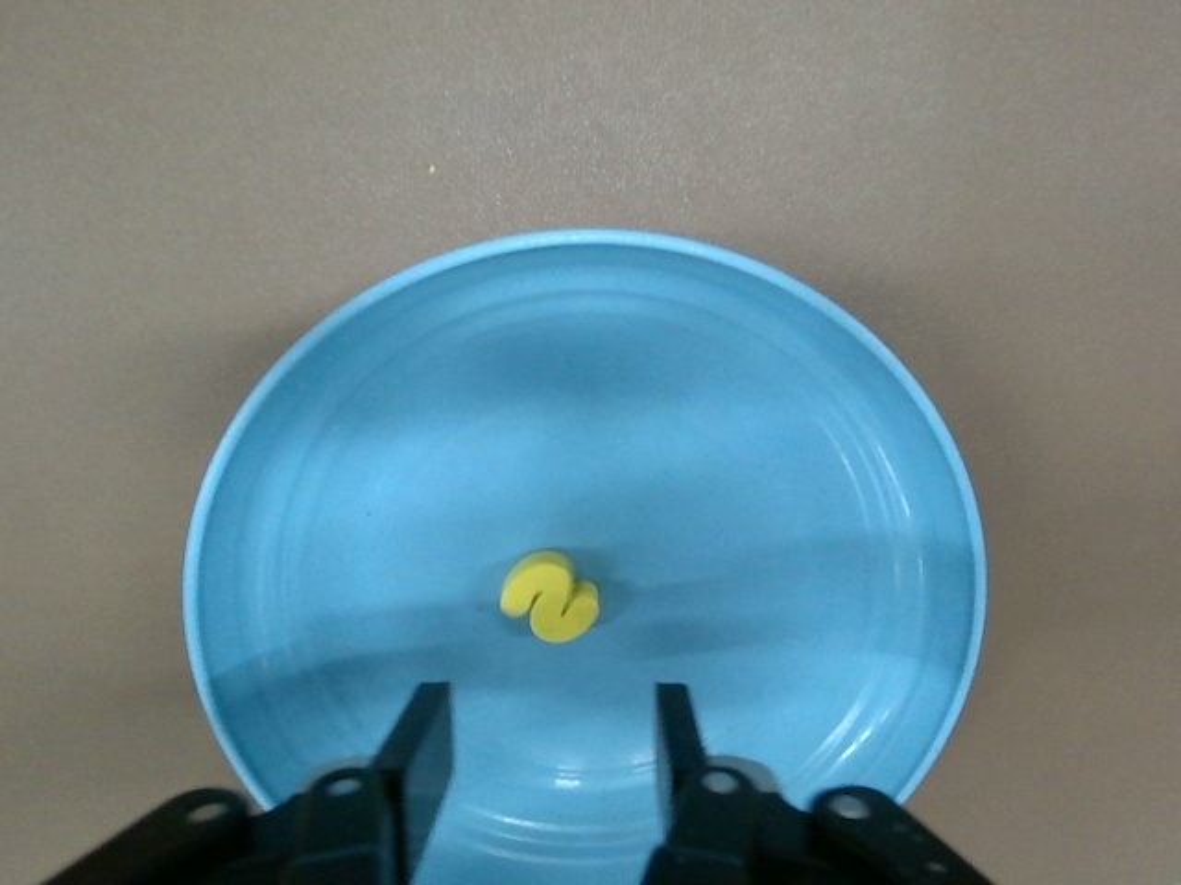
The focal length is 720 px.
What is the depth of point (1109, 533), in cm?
20.1
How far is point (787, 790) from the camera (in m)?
0.205
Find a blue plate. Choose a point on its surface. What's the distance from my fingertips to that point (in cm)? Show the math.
Where the fingertips would meet: at (551, 720), depth ≈ 16.4 cm
Blue plate: at (641, 404), depth ≈ 18.0 cm
Ahead = object depth − fingertip depth = 18.0 − 16.4 = 1.6 cm
Right of the fingertips ≈ 2.2 cm
Down from the fingertips ≈ -7.4 cm
Distance = √(ahead² + right² + down²) = √(1.6² + 2.2² + (-7.4)²) = 7.9 cm
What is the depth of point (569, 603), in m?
0.188
